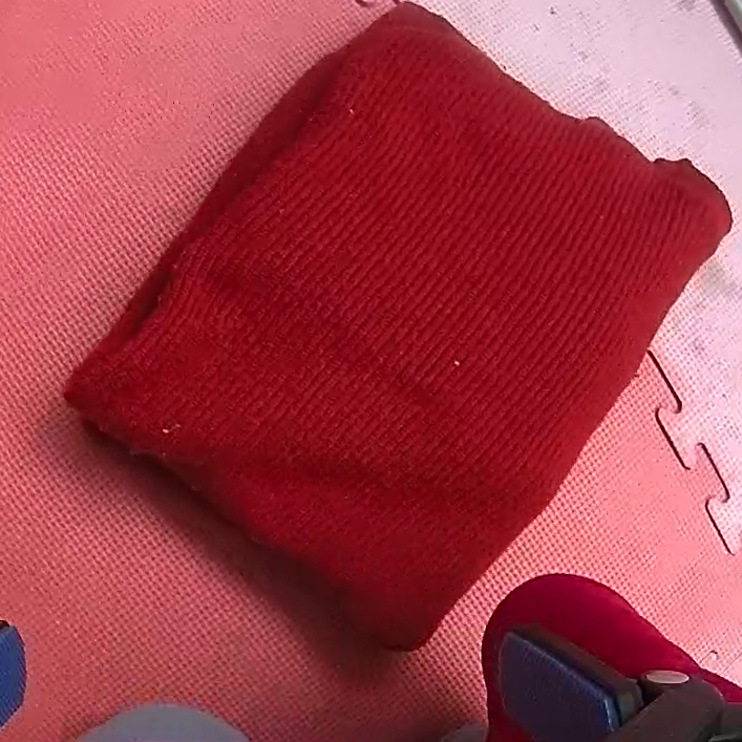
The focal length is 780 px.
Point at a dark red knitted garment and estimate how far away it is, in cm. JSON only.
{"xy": [383, 326], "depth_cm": 39.1}
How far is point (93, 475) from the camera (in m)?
0.44
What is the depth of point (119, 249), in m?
0.45
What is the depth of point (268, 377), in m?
0.39
